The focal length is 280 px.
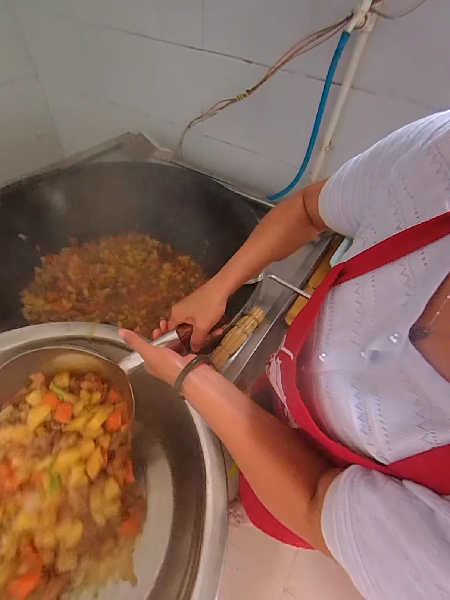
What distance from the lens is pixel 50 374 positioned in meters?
0.516

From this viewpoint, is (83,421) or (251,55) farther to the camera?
(251,55)

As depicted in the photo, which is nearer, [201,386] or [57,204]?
[201,386]

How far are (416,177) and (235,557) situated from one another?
1454 millimetres

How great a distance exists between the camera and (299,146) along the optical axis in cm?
125.7

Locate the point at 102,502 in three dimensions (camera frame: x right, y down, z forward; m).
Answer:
(-0.190, 0.314, 0.439)

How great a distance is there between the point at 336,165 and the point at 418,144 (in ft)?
3.492

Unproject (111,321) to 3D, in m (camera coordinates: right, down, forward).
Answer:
(-0.413, 0.079, 1.030)

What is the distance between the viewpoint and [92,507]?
0.434m

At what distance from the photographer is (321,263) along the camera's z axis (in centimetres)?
104.3

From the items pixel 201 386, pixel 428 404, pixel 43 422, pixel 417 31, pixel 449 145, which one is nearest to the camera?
pixel 428 404

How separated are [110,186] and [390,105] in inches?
46.48

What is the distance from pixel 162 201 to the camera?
4.676ft

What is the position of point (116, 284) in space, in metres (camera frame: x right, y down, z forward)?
(-0.445, -0.062, 1.165)

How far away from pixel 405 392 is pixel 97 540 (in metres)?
0.545

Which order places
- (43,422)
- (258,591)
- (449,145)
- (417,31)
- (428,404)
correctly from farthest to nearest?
(258,591) → (417,31) → (43,422) → (449,145) → (428,404)

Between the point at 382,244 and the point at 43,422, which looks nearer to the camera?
the point at 382,244

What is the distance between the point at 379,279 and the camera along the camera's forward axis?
258 mm

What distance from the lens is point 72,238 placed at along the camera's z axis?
1.342 m

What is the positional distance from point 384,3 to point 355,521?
1062mm

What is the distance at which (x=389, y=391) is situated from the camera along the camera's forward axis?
0.220m

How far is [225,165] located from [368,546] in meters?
1.472

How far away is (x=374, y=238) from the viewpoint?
0.926 feet
